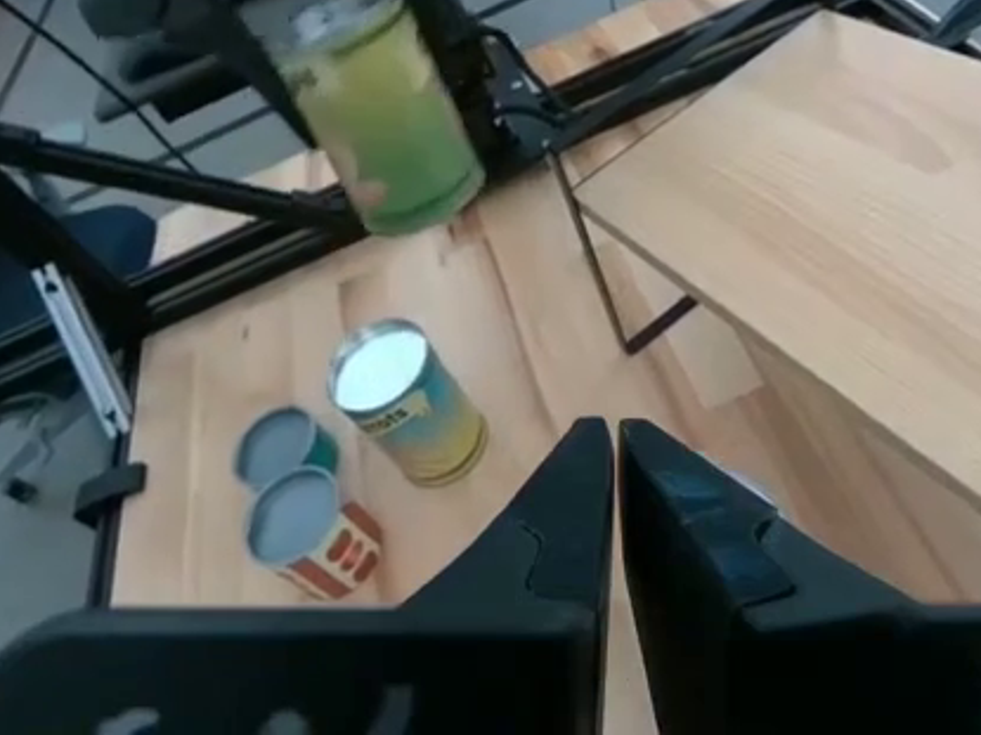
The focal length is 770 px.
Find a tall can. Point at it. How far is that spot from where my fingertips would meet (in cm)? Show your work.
Where the fingertips would meet: pixel (618, 443), depth ≈ 10.9 cm
Tall can: pixel (379, 102), depth ≈ 33.1 cm
Forward = object depth - fingertip depth = 33.1 - 10.9 = 22.2 cm
Right of the fingertips ≈ -8.2 cm
Down from the fingertips ≈ -11.0 cm
Distance = sqrt(forward^2 + right^2 + down^2) = sqrt(22.2^2 + (-8.2)^2 + (-11.0)^2) = 26.1 cm
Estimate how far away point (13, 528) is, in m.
1.73
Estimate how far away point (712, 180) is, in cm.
39.5
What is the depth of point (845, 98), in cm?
40.3
